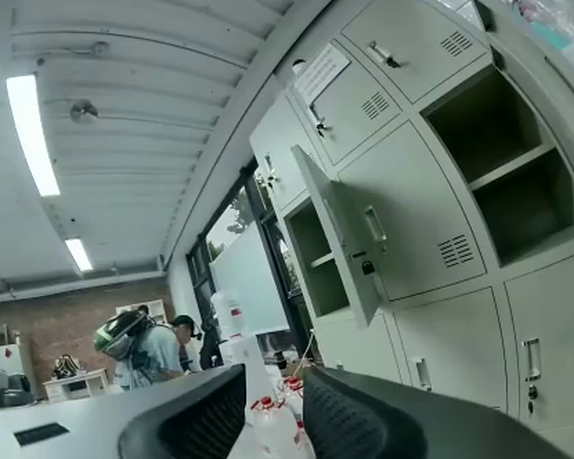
- Which sits in front relative to the camera, the surface at [86, 382] or the surface at [381, 303]?
- The surface at [381, 303]
- Which one is more in the foreground, the surface at [234, 96] or the surface at [188, 391]?
- The surface at [188, 391]
- Depth to the surface at [105, 267], please. Roughly is fine. Spell it out.
- Three hundred seventy centimetres
- Compare the surface at [311, 361] with the surface at [208, 120]: which one is closer to the camera?
- The surface at [311, 361]
- Between the surface at [234, 96] and the surface at [86, 382], how far is it? Roughly is fine. Spell it out.
- Five hundred eighteen centimetres
- How far off is the surface at [381, 303] from the surface at [188, 391]? Roughly is fine. Spell it out.
- Sixty-three centimetres
